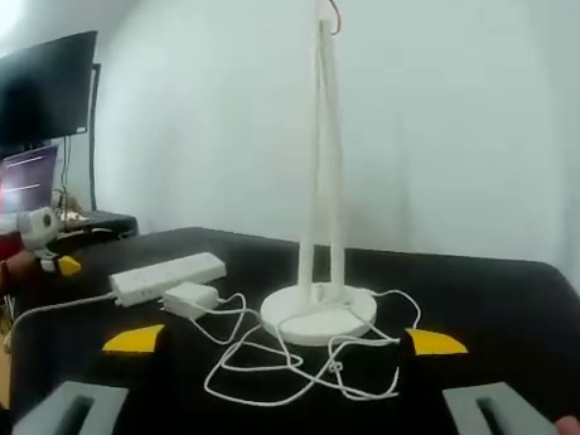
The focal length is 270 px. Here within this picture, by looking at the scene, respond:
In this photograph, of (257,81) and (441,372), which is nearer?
(441,372)

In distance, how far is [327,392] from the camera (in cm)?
18.9

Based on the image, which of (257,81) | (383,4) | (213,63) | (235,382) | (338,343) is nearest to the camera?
(235,382)

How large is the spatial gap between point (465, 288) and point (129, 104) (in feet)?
6.424

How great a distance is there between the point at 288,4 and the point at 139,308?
88.5 cm

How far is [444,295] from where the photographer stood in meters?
0.335

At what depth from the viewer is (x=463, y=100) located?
430 millimetres

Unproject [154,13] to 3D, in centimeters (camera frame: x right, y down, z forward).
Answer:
(-87.7, -132.5, 118.3)

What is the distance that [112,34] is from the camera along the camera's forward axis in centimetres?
175.9

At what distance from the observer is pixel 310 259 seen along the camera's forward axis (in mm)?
313

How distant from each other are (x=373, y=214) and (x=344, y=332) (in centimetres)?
38.7

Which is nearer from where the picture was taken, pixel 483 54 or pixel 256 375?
pixel 256 375

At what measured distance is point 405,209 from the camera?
1.812 ft

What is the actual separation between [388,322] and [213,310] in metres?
0.230

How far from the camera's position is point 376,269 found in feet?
1.581

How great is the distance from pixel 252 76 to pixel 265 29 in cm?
17.0

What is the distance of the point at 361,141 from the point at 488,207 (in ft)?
1.072

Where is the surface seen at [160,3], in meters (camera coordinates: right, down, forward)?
(-0.816, -1.358, 1.129)

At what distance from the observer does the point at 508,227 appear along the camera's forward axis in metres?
0.410

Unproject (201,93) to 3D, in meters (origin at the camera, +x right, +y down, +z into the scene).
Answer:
(-0.354, -0.492, 0.941)

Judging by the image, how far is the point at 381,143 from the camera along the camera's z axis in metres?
0.562

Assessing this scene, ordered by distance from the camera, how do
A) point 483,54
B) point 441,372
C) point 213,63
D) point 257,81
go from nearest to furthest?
point 441,372, point 483,54, point 257,81, point 213,63

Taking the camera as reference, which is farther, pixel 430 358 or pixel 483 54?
pixel 483 54
